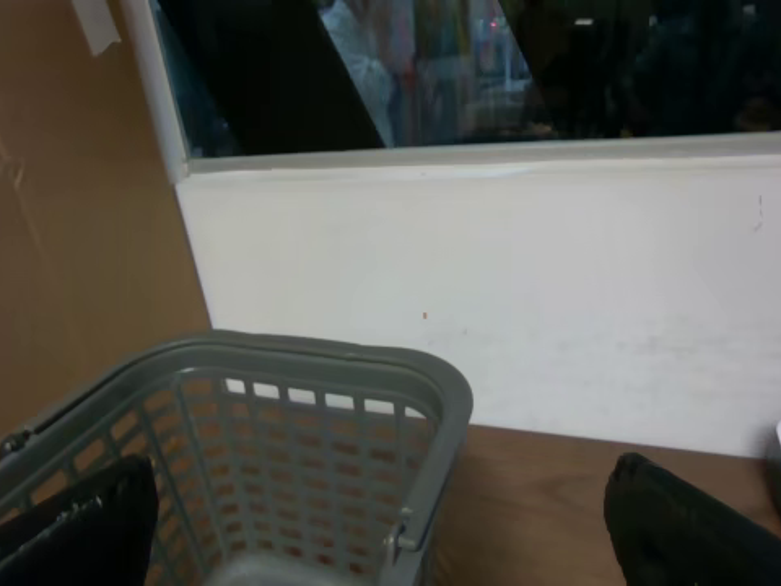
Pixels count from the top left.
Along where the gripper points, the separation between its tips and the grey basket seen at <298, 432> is 0.276 m.
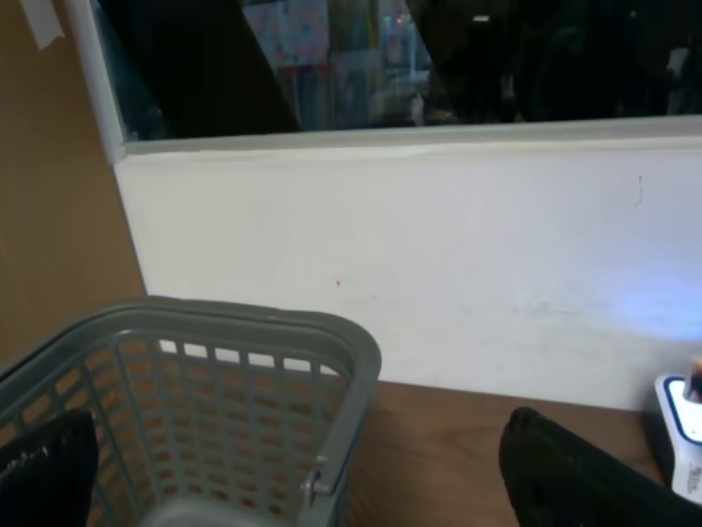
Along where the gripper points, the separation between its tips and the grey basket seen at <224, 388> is 0.277 m.
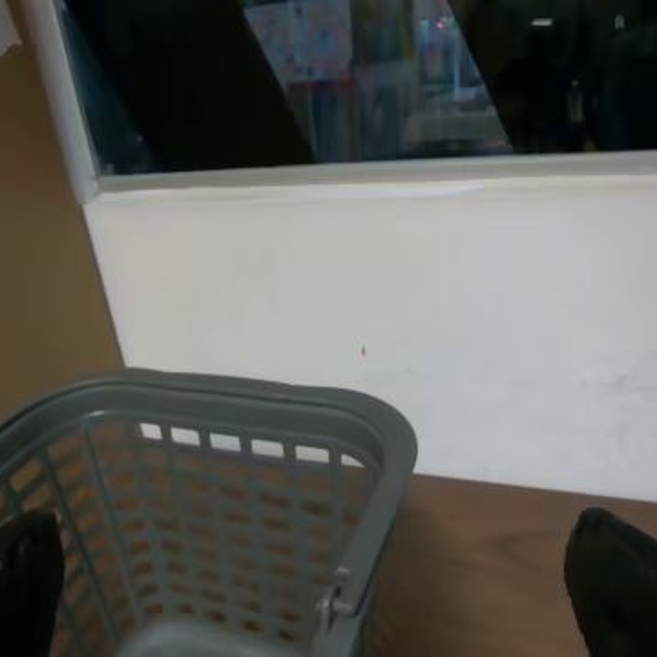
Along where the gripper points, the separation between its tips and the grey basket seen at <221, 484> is 0.277 m.
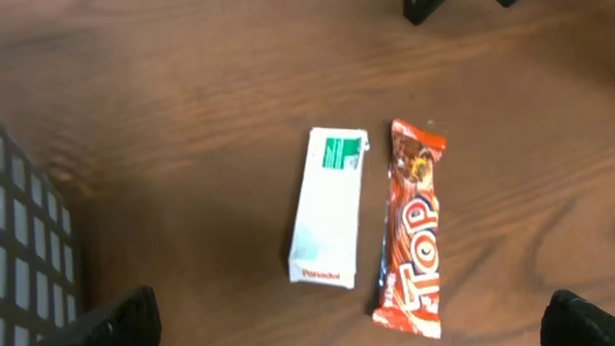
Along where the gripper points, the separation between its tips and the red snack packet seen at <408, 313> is 0.176 m.
